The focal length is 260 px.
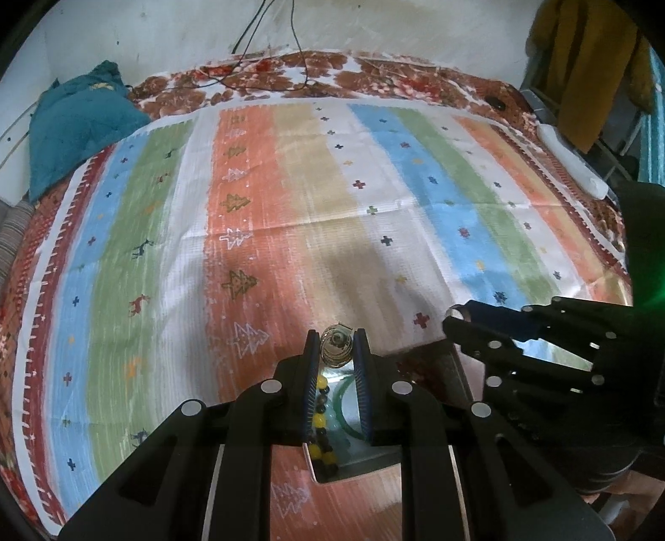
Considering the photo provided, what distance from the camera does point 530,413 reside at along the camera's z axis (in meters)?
0.068

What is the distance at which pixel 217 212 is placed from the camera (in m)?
0.337

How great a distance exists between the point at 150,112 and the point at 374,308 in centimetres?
75.9

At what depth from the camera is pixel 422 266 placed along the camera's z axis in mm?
323

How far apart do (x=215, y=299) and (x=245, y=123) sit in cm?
41.1

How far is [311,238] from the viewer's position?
0.331 m

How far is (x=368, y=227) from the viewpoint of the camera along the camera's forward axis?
1.149 feet

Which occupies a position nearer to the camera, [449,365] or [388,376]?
[388,376]

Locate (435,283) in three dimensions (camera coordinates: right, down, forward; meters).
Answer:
(0.130, 0.015, 0.311)

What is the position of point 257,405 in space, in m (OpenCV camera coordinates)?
(-0.022, 0.040, 0.068)

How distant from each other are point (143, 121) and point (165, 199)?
0.375 meters

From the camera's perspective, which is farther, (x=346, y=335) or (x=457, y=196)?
(x=457, y=196)

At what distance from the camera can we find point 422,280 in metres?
0.312

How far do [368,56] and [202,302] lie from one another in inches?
38.15

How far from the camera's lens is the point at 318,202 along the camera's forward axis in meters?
0.367

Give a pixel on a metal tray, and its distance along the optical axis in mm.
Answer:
(456, 368), 198 mm

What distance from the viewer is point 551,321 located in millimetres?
114

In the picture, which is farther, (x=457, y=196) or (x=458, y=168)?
(x=458, y=168)

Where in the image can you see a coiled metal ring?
(338,346)

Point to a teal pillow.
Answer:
(77, 131)

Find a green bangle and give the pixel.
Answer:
(344, 402)
